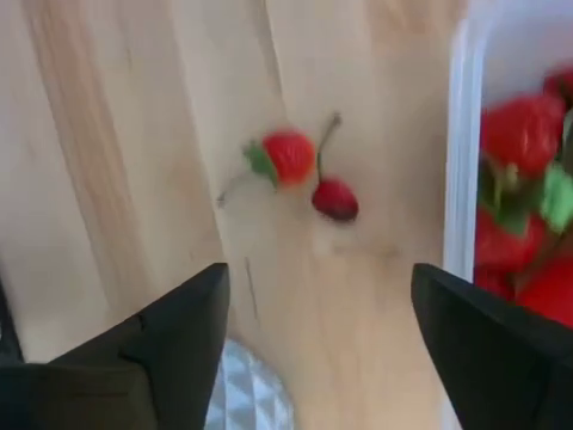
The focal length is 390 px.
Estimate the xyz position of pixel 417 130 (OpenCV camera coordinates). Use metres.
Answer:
(0.059, -0.038, 0.175)

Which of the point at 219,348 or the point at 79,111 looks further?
the point at 79,111

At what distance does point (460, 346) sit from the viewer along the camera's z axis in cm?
8.3

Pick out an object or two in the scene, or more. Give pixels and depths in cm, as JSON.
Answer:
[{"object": "small red strawberry", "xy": [287, 155], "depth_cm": 17.2}, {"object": "dark red cherry", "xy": [334, 198], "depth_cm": 17.5}]

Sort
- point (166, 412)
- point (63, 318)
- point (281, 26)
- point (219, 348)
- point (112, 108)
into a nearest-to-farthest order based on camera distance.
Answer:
1. point (166, 412)
2. point (219, 348)
3. point (281, 26)
4. point (112, 108)
5. point (63, 318)

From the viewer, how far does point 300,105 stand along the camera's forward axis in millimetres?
182

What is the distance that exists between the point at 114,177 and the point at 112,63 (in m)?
0.057

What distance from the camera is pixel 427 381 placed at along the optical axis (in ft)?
0.638

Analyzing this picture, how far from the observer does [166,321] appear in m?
0.070

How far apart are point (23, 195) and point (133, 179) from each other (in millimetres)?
69

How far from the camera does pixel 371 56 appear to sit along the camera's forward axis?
6.80 inches

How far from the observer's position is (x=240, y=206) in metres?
0.196

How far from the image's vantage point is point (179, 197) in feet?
0.662

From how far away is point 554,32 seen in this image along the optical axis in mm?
158

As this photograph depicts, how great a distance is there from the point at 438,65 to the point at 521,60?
34 mm

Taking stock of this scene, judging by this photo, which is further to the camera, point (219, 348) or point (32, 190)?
point (32, 190)

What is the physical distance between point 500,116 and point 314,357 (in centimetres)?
14.3

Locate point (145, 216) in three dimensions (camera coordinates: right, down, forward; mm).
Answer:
(-75, 1, 207)
